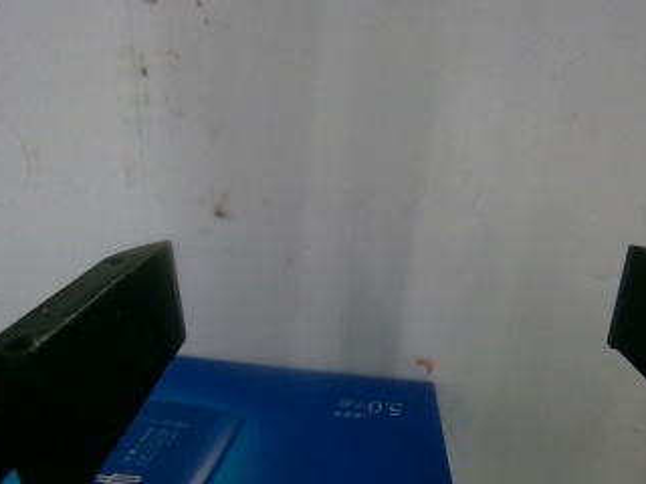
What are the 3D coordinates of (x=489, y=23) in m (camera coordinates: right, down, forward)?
(0.074, -0.098, 0.190)

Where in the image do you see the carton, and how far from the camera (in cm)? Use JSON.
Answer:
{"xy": [295, 432], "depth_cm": 19.4}

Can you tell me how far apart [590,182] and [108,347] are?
213 millimetres

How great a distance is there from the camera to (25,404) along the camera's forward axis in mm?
61

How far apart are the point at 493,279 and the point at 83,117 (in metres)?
0.223

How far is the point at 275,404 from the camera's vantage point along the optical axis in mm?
214

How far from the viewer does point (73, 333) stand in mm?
67

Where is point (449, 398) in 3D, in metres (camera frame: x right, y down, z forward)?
(0.071, 0.088, 0.241)

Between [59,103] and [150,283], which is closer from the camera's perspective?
[150,283]

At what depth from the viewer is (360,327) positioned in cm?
23.7

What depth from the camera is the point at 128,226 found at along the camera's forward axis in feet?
0.783

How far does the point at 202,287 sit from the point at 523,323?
0.173m

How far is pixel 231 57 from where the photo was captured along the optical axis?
209 millimetres

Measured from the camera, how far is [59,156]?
0.234m

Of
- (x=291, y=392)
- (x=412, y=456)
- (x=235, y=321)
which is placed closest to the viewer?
(x=412, y=456)

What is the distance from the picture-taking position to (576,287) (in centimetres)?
21.6

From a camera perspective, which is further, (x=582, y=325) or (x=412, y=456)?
(x=582, y=325)

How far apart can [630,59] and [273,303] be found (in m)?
0.208
